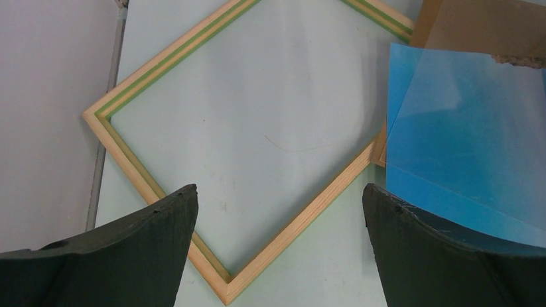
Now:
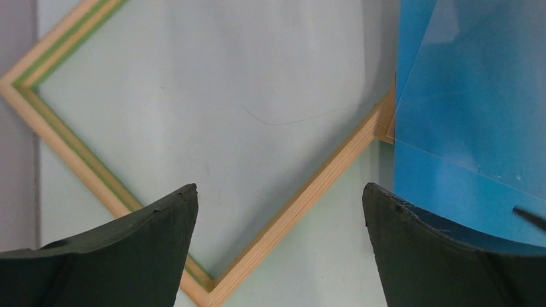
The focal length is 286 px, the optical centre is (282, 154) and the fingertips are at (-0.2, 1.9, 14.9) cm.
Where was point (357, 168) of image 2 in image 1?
[356, 186]
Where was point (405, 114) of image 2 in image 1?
[394, 144]
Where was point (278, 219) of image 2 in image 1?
[289, 224]
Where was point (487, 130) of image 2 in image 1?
[464, 162]
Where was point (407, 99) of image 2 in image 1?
[395, 133]
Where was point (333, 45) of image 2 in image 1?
[337, 94]
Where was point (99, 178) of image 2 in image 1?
[149, 185]
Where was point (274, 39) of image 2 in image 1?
[290, 88]
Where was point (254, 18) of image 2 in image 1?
[275, 72]
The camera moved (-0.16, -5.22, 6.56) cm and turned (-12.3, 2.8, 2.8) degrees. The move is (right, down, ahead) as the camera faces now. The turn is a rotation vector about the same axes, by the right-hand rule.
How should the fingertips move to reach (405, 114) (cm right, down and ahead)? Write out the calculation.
In image 1: (394, 144)
Lens distortion: small
With the camera's turn undone = (394, 144) rotated by (12.3, -2.8, -2.8) degrees = (379, 77)
Disparity in y = 77 - 114 = -37 px
Pixels from centre = 77 - 154 = -77 px
Depth = (focal length · move down - pixels from centre · move ahead) / disparity = (286 · (-5.22) - (-77) · 6.56) / (-37) = (-1492.92 - (-505.12)) / (-37) = -987.8 / (-37) = 26.7 cm
Right of the camera = (x - centre x) · depth / focal length = (405 - 282) · 26.7 / 286 = 11.5 cm
Down from the camera = (y - centre y) · depth / focal length = (114 - 154) · 26.7 / 286 = -3.7 cm
Offset = (right, down, depth) - fingertips = (11.5, -3.7, 26.7) - (-0.2, 1.9, 14.9) = (11.7, -5.6, 11.8) cm
Is that point where the fingertips would close? no
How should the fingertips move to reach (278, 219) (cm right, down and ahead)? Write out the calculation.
In image 1: (289, 224)
Lens distortion: small
With the camera's turn undone = (289, 224) rotated by (12.3, -2.8, -2.8) degrees = (277, 161)
Disparity in y = 161 - 219 = -58 px
Pixels from centre = 161 - 154 = 7 px
Depth = (focal length · move down - pixels from centre · move ahead) / disparity = (286 · (-5.22) - 7 · 6.56) / (-58) = (-1492.92 - 45.92) / (-58) = -1538.84 / (-58) = 26.5 cm
Right of the camera = (x - centre x) · depth / focal length = (278 - 282) · 26.5 / 286 = -0.4 cm
Down from the camera = (y - centre y) · depth / focal length = (219 - 154) · 26.5 / 286 = 6.0 cm
Offset = (right, down, depth) - fingertips = (-0.4, 6.0, 26.5) - (-0.2, 1.9, 14.9) = (-0.2, 4.1, 11.6) cm
Is that point where the fingertips would close? no
